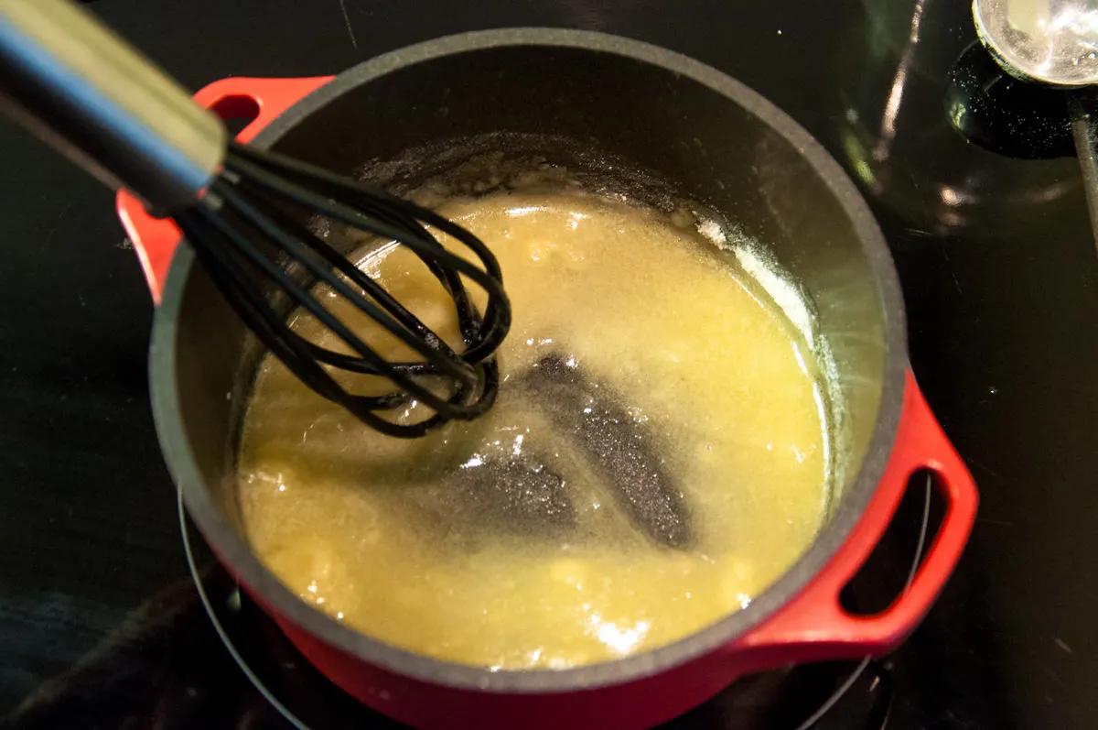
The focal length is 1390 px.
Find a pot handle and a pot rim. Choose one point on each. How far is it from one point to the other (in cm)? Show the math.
Pot handle: at (900, 618), depth ~ 34.1 cm
Pot rim: at (599, 670), depth ~ 32.0 cm
Difference across the image ~ 7.5 cm
Depth difference = 34.1 - 32.0 = 2.1 cm
Straight-line distance = sqrt(difference across the image**2 + depth difference**2) = sqrt(7.5**2 + 2.1**2) = 7.8 cm
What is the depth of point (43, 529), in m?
0.427
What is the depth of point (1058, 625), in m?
0.421
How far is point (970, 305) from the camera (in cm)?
46.5
